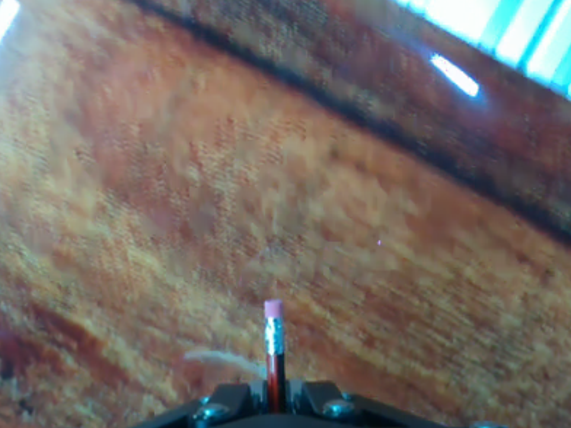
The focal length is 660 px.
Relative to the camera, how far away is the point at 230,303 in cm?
32.1

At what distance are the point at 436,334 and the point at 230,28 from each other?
0.179m

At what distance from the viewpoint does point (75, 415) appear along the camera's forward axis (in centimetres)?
32.1

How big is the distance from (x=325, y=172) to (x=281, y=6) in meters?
0.084

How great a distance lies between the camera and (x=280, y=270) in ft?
1.052

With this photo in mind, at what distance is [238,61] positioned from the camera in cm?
32.1

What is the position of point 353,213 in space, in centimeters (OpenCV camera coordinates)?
(3.3, 0.0, 32.0)

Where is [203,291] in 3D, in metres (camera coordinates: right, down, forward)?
(-0.040, 0.038, 0.321)

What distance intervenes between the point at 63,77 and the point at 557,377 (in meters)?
0.280

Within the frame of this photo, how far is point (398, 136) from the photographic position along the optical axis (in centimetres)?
32.0

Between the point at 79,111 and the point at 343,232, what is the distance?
0.465 ft

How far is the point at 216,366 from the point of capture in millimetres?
321

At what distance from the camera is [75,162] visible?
1.056 feet

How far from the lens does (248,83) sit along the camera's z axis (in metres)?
0.321

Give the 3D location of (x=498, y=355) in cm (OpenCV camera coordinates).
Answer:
(10.3, 6.9, 31.9)

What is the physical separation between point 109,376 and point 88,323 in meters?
0.028

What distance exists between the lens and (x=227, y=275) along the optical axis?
1.053 feet

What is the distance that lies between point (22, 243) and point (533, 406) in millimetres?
260
